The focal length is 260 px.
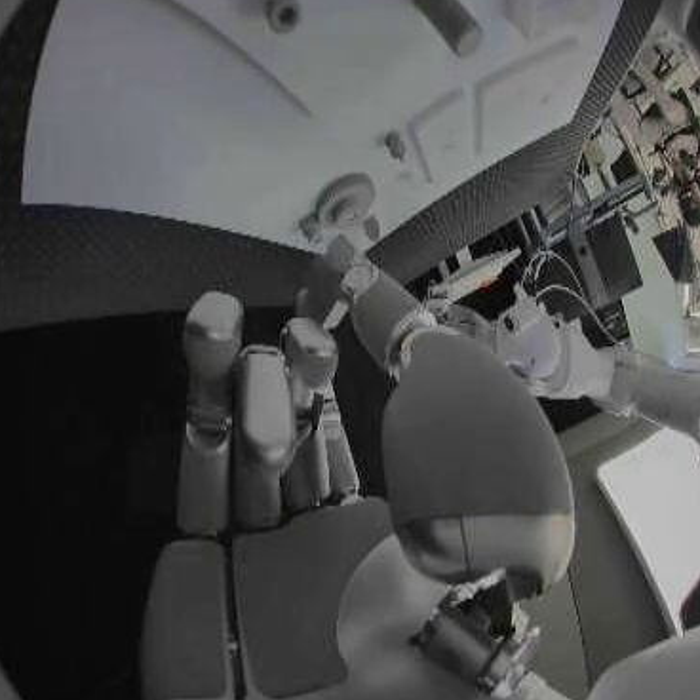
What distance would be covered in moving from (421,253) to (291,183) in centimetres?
42.4

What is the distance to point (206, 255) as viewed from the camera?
0.714 ft

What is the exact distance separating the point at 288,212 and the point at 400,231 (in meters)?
0.22

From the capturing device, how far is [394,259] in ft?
1.68

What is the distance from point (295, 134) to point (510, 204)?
1.766 feet

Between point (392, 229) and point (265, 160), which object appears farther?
point (392, 229)

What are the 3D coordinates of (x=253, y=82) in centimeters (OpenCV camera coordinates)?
(-5.1, -11.2, 10.2)

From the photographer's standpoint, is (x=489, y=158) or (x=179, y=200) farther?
(x=489, y=158)

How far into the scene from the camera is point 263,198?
0.19 m

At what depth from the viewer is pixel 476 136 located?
0.21 m

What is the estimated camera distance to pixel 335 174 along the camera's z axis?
0.20 metres

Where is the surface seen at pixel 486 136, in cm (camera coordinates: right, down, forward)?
(14.6, -18.8, 21.9)

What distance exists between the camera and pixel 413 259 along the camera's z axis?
572mm

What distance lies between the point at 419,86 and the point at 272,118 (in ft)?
0.34

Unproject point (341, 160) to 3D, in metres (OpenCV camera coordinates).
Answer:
(-0.008, -0.125, 0.191)

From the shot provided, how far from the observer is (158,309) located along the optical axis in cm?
23.3

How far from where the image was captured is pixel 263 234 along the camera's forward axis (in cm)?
23.3

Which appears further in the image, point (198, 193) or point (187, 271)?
point (187, 271)

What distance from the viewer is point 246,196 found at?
178 mm

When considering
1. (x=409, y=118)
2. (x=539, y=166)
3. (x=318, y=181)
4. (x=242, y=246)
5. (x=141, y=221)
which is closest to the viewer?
(x=141, y=221)

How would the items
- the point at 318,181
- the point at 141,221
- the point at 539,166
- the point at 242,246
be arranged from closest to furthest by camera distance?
1. the point at 141,221
2. the point at 318,181
3. the point at 242,246
4. the point at 539,166

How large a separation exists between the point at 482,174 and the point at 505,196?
0.17 meters

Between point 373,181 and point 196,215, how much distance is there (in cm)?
16.5
